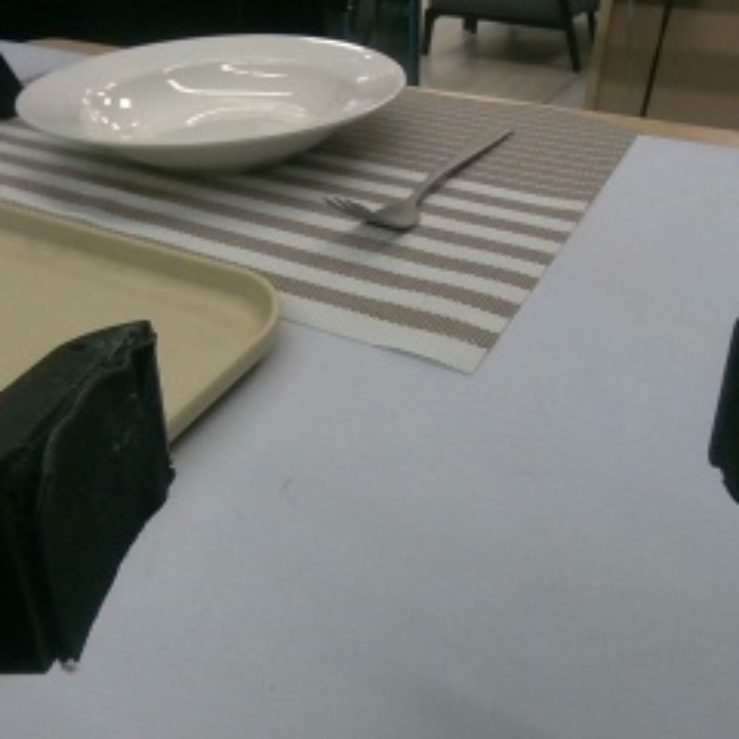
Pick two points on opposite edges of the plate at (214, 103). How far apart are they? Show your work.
Real span ~ 19.2 cm
Edge pixels: (20, 117), (395, 93)
Span in pixels = sqrt((395 - 20)**2 + (117 - 93)**2) = 376 px
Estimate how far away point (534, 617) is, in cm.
15.4
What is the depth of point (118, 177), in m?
0.361
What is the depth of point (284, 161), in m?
0.378
